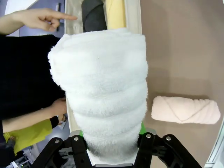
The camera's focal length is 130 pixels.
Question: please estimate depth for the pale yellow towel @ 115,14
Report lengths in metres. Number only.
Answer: 0.338

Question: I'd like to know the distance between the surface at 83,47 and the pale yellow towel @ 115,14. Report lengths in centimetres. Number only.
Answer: 33.5

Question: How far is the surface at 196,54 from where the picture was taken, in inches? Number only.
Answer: 12.4

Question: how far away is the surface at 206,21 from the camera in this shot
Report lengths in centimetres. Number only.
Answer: 27.6

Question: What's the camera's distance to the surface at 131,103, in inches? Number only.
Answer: 3.2

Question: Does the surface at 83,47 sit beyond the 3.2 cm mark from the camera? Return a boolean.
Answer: true

